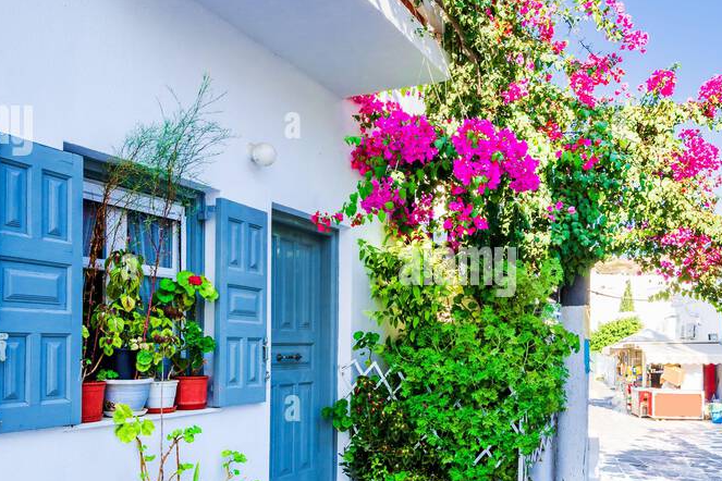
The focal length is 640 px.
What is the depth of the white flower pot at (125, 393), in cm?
369.7
